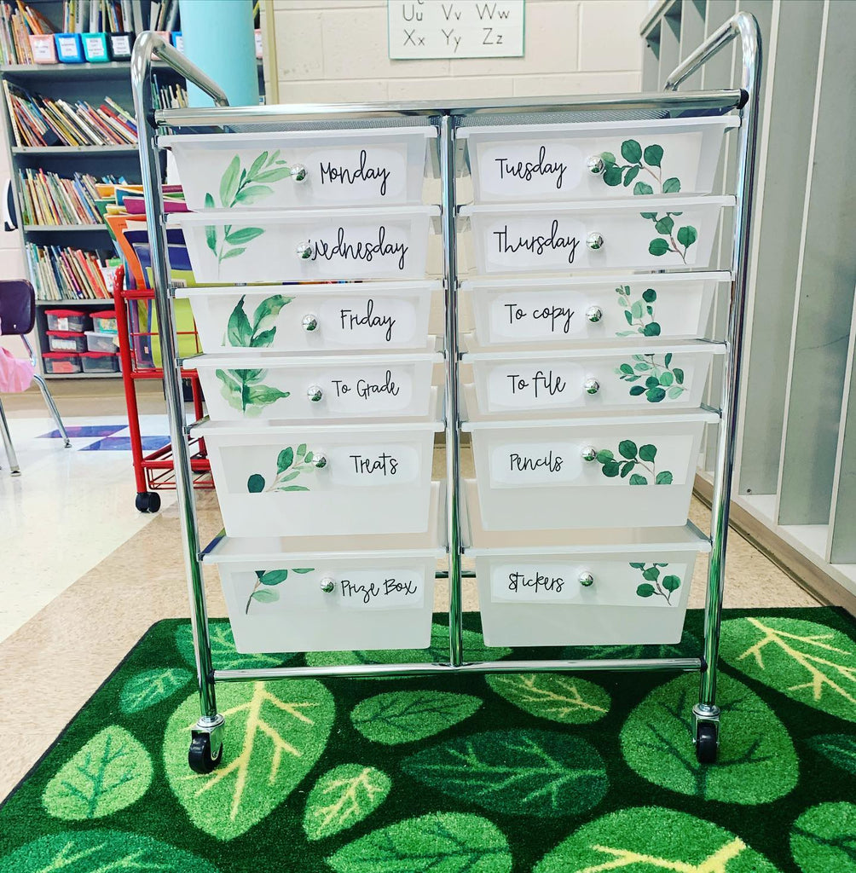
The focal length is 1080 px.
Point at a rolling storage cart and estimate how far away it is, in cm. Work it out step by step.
Location: (509, 385)
Endpoints: (211, 767), (540, 102)
Span in the image = sqrt((540 - 211)^2 + (767 - 102)^2) = 742 px
Actual span ≈ 81.9 cm
Depth = focal length * actual span / span in the image = 1080 * 81.9 / 742 = 119.2 cm
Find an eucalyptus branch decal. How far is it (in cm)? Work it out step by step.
Location: (242, 195)
Endpoints: (216, 263), (268, 152)
Span in the image = sqrt((268 - 216)^2 + (263 - 152)^2) = 123 px
Actual span ≈ 13.0 cm
Depth = focal length * actual span / span in the image = 1080 * 13.0 / 123 = 114.1 cm
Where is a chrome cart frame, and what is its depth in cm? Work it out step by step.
Location: (446, 123)
Endpoints: (383, 673), (508, 102)
Span in the image = sqrt((508 - 383)^2 + (673 - 102)^2) = 585 px
Actual span ≈ 63.8 cm
Depth = focal length * actual span / span in the image = 1080 * 63.8 / 585 = 117.8 cm
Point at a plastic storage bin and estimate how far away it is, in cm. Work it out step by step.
Location: (594, 159)
Endpoints: (471, 165), (720, 149)
Span in the image = sqrt((720 - 471)^2 + (165 - 149)^2) = 250 px
Actual span ≈ 26.3 cm
Depth = focal length * actual span / span in the image = 1080 * 26.3 / 250 = 113.6 cm
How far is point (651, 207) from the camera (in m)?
1.13
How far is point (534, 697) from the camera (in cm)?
135.4
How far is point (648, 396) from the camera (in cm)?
119.3
